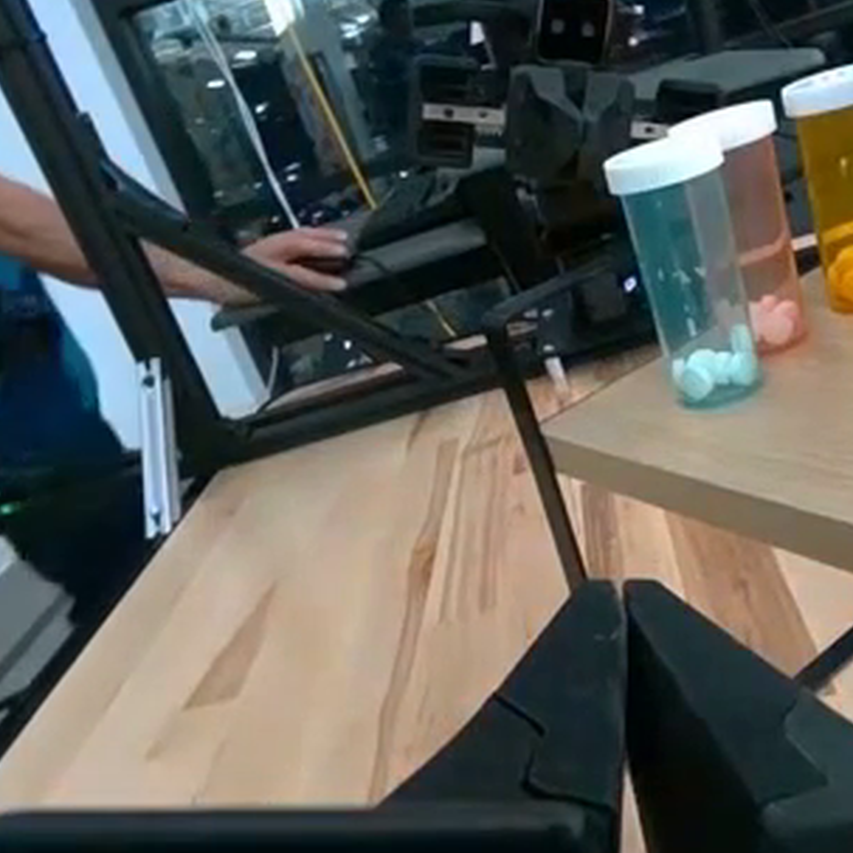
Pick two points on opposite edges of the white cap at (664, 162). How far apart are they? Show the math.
True span ≈ 2.7 cm
Edges: (609, 183), (715, 143)
Span in pixels = √((715 − 609)² + (183 − 143)²) = 113 px
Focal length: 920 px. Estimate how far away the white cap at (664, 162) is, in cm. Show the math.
Depth = focal length × true span ÷ span in pixels = 920 × 2.7 ÷ 113 = 22.0 cm
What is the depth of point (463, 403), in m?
0.776
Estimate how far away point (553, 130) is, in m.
0.531
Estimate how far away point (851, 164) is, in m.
0.236
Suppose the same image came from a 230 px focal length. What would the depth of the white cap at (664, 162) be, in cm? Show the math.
Depth = focal length × true span ÷ span in pixels = 230 × 2.7 ÷ 113 = 5.5 cm
